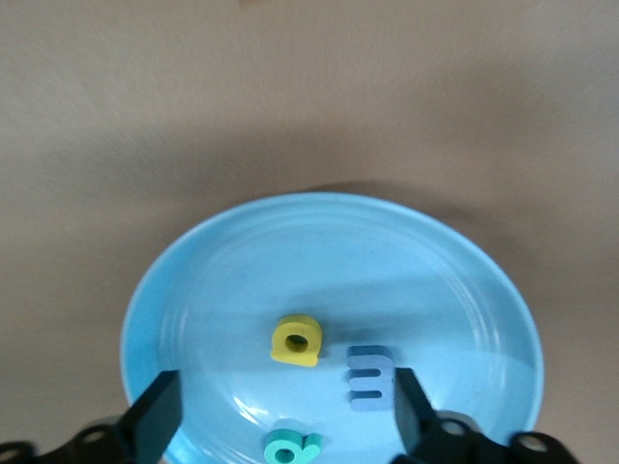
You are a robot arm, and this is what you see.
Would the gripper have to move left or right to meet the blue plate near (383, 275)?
Right
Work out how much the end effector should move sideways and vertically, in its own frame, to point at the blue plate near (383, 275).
Right: 0.043 metres, up: 0.043 metres
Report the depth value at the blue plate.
0.175 metres
